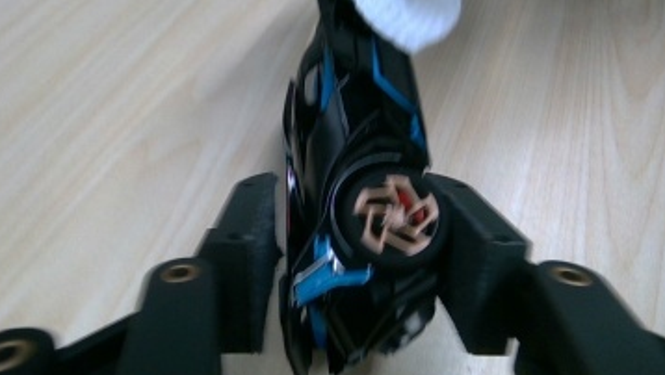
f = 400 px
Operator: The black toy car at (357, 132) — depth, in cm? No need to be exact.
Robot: 9cm
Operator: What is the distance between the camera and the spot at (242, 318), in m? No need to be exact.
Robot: 0.07m
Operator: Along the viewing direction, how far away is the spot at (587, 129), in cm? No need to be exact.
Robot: 17cm
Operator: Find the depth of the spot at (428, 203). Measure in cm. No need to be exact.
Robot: 8cm
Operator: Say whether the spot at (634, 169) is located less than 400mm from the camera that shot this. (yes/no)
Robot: yes
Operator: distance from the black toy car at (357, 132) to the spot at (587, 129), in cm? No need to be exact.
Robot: 14cm
